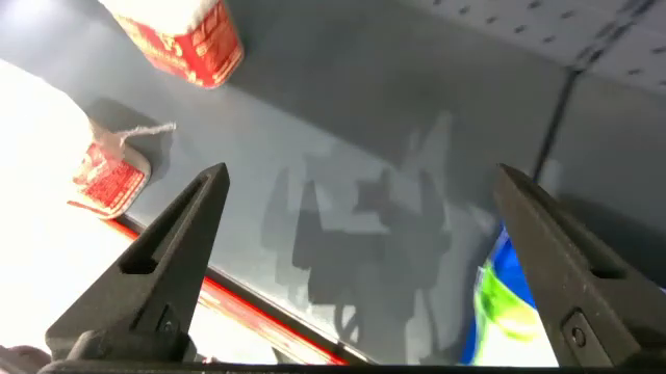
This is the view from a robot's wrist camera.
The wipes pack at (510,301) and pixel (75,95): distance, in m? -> Approximately 0.380m.
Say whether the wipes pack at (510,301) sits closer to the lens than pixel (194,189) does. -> No.
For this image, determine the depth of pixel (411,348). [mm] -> Approximately 226mm.
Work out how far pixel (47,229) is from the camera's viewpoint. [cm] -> Approximately 27.4cm.
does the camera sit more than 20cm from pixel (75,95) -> Yes.
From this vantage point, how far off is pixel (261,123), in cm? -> Approximately 28.7cm.
